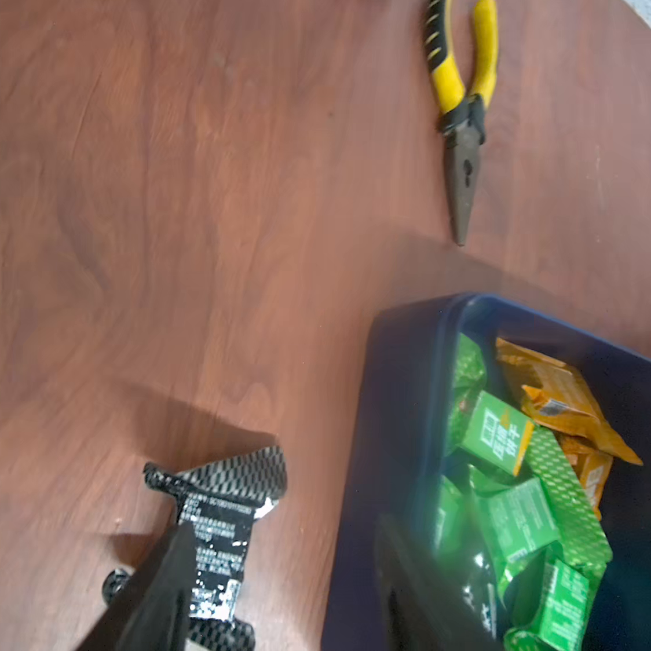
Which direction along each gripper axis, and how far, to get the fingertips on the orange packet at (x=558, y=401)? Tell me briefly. Move 0.152 metres right, 0.054 metres down and 0.112 metres forward.
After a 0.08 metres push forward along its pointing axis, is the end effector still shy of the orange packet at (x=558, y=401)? yep
